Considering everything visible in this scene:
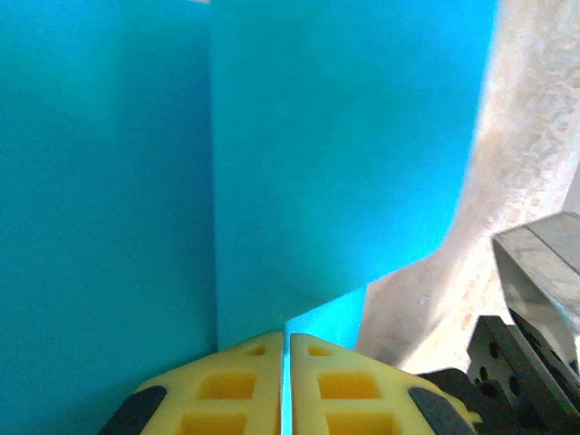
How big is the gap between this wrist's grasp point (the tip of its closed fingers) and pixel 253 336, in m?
0.015

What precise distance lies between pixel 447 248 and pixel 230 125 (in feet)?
0.492

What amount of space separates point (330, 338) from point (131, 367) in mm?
66

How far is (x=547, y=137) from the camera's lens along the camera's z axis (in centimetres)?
26.8

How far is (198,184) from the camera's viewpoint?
0.212 feet

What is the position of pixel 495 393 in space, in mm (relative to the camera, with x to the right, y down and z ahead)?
(78, 64, 130)

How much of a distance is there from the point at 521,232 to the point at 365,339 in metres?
0.068

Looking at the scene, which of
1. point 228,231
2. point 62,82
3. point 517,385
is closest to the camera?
point 62,82

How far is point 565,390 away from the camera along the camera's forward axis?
123 mm

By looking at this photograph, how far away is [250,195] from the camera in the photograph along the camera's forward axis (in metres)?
0.071

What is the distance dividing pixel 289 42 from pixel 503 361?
0.139m

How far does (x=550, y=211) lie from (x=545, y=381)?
0.363 meters

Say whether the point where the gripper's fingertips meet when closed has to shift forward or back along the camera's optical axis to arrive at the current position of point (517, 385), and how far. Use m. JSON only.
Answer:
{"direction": "forward", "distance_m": 0.034}

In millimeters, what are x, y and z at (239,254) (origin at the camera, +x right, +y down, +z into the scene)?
(-9, 7, 73)

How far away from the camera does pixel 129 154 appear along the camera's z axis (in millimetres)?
57

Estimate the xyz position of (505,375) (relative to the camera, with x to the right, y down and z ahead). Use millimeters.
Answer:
(84, 59, 134)

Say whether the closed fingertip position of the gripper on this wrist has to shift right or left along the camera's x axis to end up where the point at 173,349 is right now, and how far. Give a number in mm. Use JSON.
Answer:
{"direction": "left", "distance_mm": 22}

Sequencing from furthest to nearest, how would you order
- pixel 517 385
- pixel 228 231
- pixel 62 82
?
pixel 517 385 > pixel 228 231 > pixel 62 82

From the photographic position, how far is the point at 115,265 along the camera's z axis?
0.197ft

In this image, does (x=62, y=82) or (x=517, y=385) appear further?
(x=517, y=385)

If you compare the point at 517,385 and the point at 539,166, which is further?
the point at 539,166

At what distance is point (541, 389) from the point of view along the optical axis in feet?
0.402

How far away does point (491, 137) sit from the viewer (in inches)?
6.86

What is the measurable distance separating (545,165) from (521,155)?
0.096 metres

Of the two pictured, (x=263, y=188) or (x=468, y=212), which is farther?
(x=468, y=212)

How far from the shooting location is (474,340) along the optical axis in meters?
0.159

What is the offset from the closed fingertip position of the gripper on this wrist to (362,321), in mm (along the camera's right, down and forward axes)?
(28, 3, 39)
